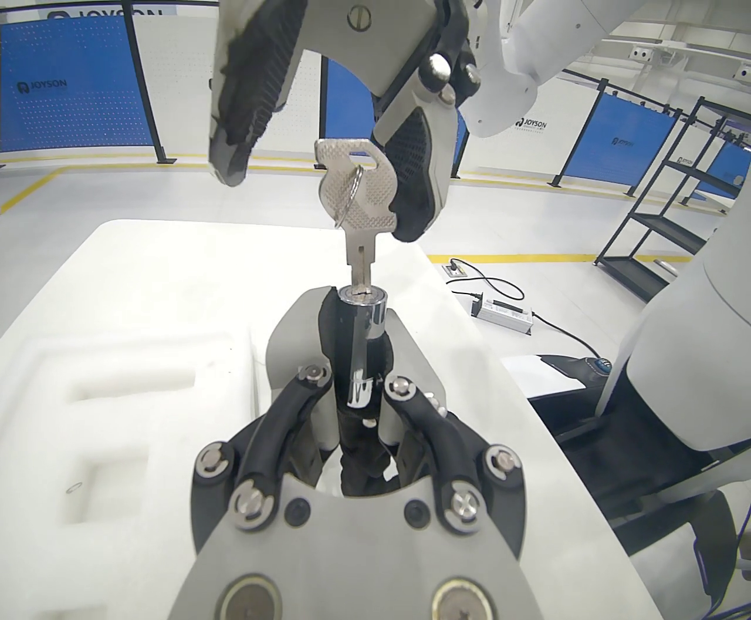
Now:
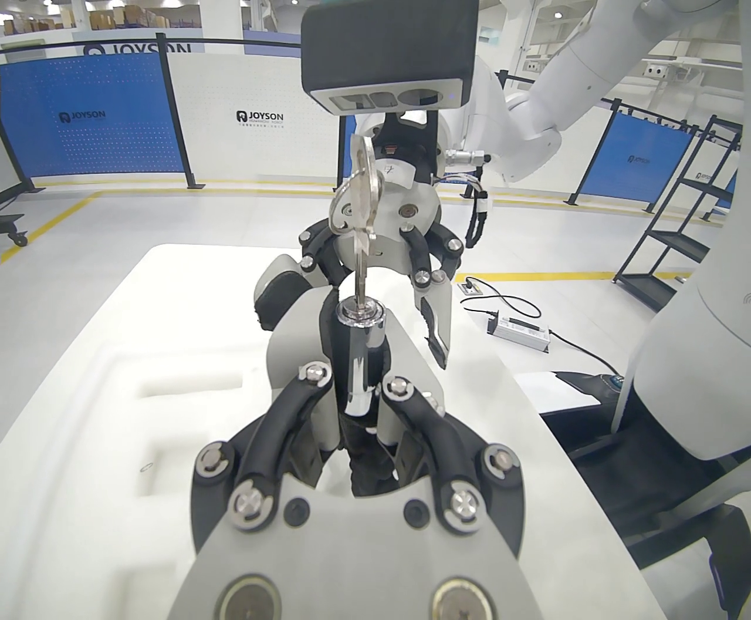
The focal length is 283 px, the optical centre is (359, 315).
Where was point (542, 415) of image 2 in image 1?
[530, 401]
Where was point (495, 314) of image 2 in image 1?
[479, 297]
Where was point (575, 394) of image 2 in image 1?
[560, 378]
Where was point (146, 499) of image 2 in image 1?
[76, 527]
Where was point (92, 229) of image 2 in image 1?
[54, 208]
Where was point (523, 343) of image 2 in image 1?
[506, 326]
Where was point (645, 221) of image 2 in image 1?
[627, 204]
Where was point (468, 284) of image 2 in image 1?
[452, 266]
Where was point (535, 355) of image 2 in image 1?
[518, 338]
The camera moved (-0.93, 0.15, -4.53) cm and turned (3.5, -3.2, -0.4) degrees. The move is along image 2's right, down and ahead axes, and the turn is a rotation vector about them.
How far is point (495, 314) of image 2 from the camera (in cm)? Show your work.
Match in image 1: (479, 297)
Lens distortion: small
Corrected for the turn = (479, 297) rotated by (-3.5, 3.2, 0.4) degrees = (498, 315)
Parallax in x = 498 - 495 = 3 px, too small to triangulate
Depth ≈ 143.2 cm
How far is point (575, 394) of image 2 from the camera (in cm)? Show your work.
Match in image 1: (560, 378)
Lens distortion: too large to triangulate
Depth ≈ 68.0 cm
